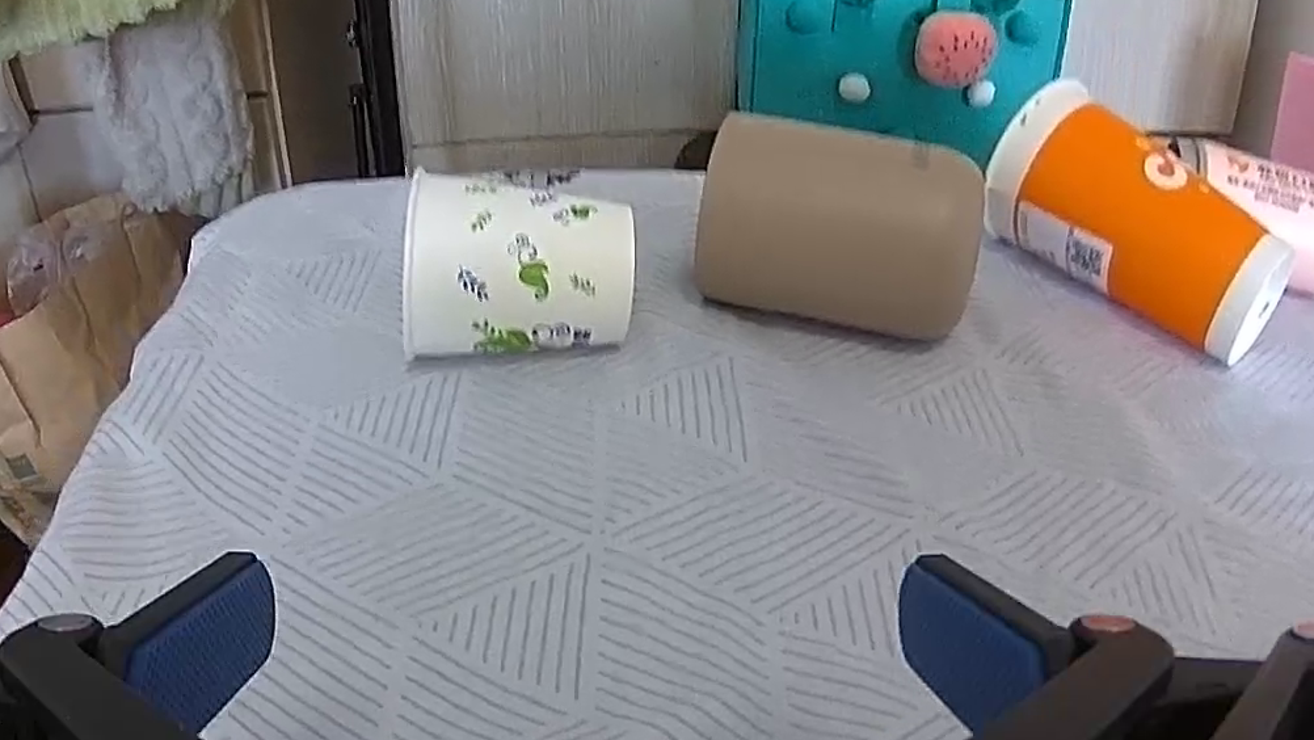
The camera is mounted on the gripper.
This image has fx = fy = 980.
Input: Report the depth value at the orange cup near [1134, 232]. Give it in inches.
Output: 14.5
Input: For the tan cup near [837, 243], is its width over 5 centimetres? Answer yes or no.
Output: Yes
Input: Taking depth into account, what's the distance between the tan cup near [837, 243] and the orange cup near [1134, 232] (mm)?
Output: 142
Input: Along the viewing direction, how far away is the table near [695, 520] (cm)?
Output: 29.8
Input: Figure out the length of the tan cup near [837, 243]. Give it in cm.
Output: 10.6
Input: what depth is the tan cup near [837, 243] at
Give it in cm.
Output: 35.2
